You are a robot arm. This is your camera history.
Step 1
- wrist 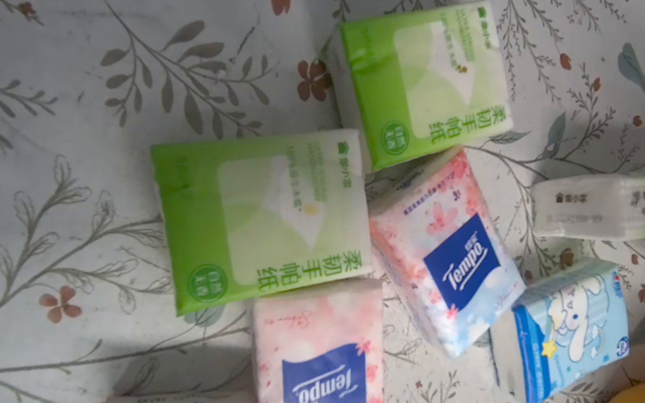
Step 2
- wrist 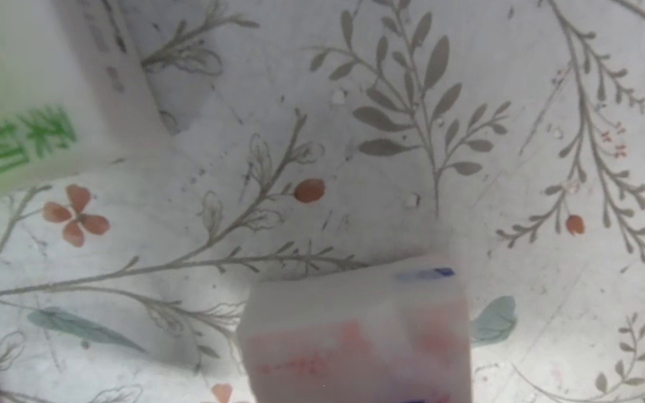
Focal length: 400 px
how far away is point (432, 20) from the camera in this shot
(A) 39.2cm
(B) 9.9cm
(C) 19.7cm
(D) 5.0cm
B
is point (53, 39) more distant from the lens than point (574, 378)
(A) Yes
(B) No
B
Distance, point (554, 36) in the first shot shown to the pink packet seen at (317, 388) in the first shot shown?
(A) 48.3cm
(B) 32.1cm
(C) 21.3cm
C
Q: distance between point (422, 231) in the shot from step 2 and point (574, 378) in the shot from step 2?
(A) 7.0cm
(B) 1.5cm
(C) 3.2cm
A
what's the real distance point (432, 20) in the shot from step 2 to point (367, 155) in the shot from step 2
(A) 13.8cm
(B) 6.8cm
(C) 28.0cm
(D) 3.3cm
D
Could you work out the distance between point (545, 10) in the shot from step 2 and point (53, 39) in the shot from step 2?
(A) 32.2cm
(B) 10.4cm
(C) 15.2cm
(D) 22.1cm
B
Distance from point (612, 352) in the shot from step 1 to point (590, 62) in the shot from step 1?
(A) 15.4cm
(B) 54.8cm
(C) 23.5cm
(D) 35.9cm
A
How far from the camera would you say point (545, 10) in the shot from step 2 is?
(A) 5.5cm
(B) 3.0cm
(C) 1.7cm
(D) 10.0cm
D
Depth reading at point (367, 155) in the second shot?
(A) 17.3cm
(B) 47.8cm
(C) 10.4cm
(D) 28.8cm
C
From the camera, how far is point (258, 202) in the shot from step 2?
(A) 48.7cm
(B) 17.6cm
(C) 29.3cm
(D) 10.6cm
D
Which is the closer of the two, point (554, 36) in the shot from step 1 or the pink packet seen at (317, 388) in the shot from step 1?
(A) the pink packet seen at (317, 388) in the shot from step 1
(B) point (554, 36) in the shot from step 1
A
